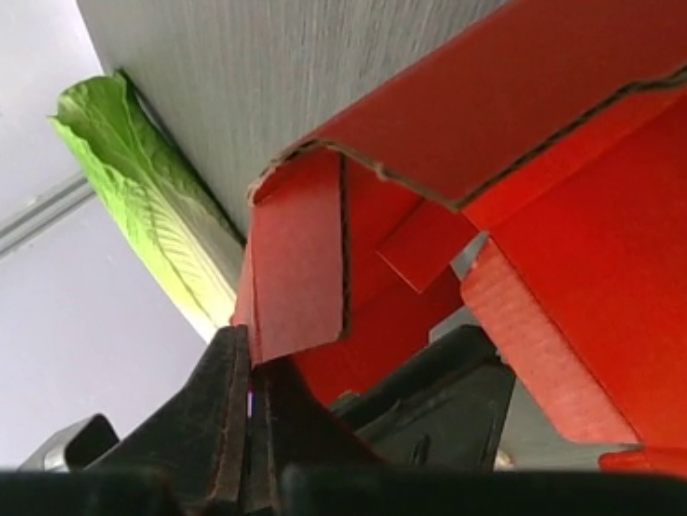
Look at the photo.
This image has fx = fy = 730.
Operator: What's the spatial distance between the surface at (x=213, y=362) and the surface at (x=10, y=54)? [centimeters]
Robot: The estimated distance from the surface at (x=10, y=54) to the surface at (x=213, y=362) is 61.8 centimeters.
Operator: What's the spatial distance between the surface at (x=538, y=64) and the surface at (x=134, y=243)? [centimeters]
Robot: The estimated distance from the surface at (x=134, y=243) to the surface at (x=538, y=64) is 53.8 centimeters.
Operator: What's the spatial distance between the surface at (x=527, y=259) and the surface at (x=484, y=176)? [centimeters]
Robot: The estimated distance from the surface at (x=484, y=176) to the surface at (x=527, y=259) is 12.0 centimeters.
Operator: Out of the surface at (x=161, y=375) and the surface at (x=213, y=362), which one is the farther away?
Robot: Of the surface at (x=161, y=375) and the surface at (x=213, y=362), the more distant from the viewpoint is the surface at (x=161, y=375).
